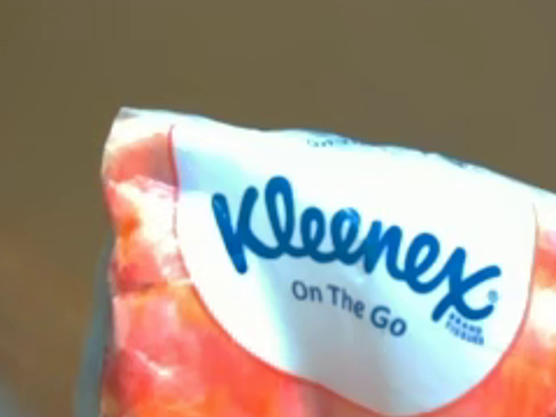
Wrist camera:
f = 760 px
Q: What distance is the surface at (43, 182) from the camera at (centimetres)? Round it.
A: 63 centimetres.
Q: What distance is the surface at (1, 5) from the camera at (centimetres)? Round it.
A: 56 centimetres.
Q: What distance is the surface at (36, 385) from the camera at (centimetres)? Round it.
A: 58 centimetres.
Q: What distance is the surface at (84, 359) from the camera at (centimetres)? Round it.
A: 62 centimetres.
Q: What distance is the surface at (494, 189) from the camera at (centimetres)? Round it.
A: 8 centimetres.
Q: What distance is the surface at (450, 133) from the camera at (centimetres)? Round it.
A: 55 centimetres.
